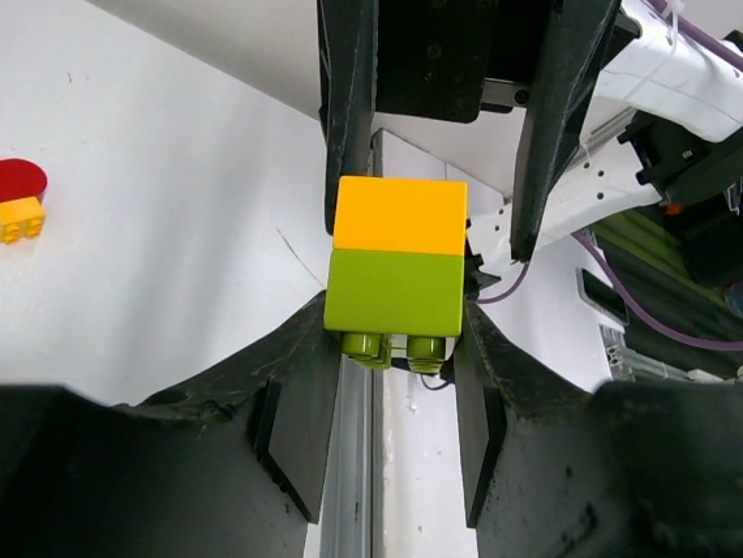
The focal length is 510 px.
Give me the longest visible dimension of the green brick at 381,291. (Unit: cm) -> 3.1
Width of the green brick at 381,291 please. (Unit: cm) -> 1.9
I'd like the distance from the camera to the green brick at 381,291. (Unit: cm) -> 12.0
